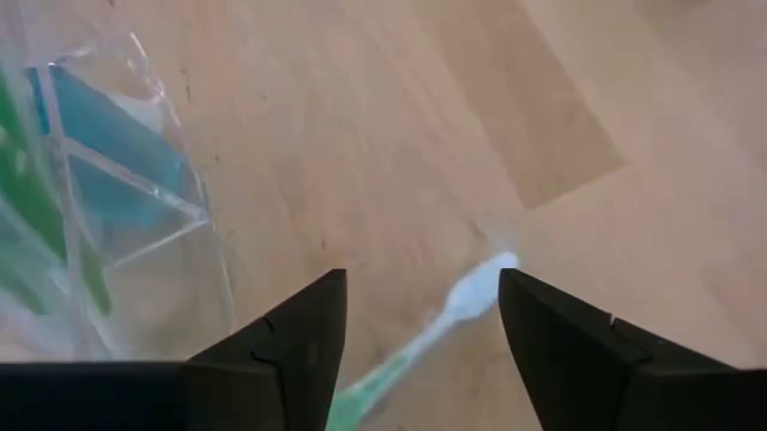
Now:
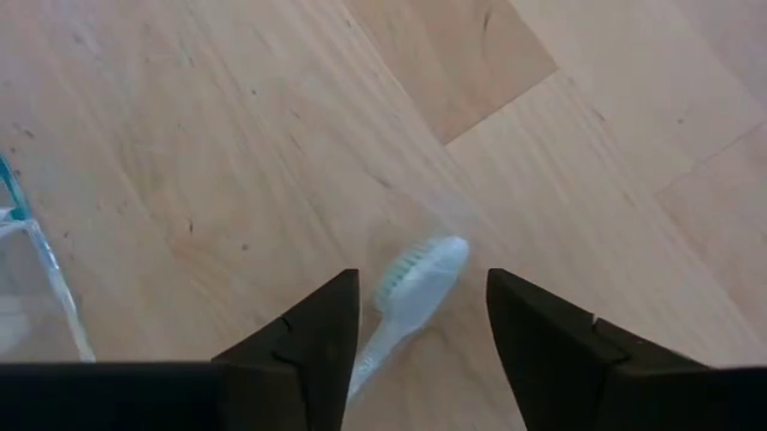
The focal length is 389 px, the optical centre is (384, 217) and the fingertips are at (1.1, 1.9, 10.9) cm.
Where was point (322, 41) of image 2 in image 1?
[442, 119]
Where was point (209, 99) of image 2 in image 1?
[349, 151]
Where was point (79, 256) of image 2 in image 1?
[239, 252]
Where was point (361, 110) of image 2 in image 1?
[465, 173]
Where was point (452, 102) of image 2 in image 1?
[539, 178]
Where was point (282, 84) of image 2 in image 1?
[406, 146]
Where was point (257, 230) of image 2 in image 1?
[374, 252]
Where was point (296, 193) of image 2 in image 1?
[407, 229]
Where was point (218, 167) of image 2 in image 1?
[350, 202]
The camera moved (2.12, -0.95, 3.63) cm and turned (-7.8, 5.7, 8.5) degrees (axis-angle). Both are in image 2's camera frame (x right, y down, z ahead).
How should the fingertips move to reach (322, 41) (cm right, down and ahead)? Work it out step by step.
Match in image 1: (442, 119)
Lens distortion: small
Without the rotation = (442, 119) rotated by (7.8, -5.7, -8.5) degrees = (385, 56)
Shift in x = 385 - 322 = 63 px
Pixels from centre = 385 - 384 = 1 px
Depth = (focal length * move right - pixels from centre * move ahead) / shift = (389 * 2.12 - 1 * 3.63) / 63 = (824.68 - 3.63) / 63 = 821.05 / 63 = 13.0 cm
Right of the camera = (x - centre x) * depth / focal length = (322 - 384) * 13.0 / 389 = -2.1 cm
Down from the camera = (y - centre y) * depth / focal length = (41 - 217) * 13.0 / 389 = -5.9 cm
Offset = (right, down, depth) - fingertips = (-2.1, -5.9, 13.0) - (1.1, 1.9, 10.9) = (-3.2, -7.8, 2.1) cm
Would closing now pinch that exact spot? no
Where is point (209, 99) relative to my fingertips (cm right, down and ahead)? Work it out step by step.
Match in image 1: (349, 151)
Lens distortion: small
Without the rotation = (349, 151) rotated by (7.8, -5.7, -8.5) degrees = (294, 103)
Shift in x = 294 - 209 = 85 px
Pixels from centre = 294 - 384 = -90 px
Depth = (focal length * move right - pixels from centre * move ahead) / shift = (389 * 2.12 - (-90) * 3.63) / 85 = (824.68 - (-326.7)) / 85 = 1151.38 / 85 = 13.5 cm
Right of the camera = (x - centre x) * depth / focal length = (209 - 384) * 13.5 / 389 = -6.1 cm
Down from the camera = (y - centre y) * depth / focal length = (99 - 217) * 13.5 / 389 = -4.1 cm
Offset = (right, down, depth) - fingertips = (-6.1, -4.1, 13.5) - (1.1, 1.9, 10.9) = (-7.2, -6.0, 2.6) cm
Would closing now pinch that exact spot? no
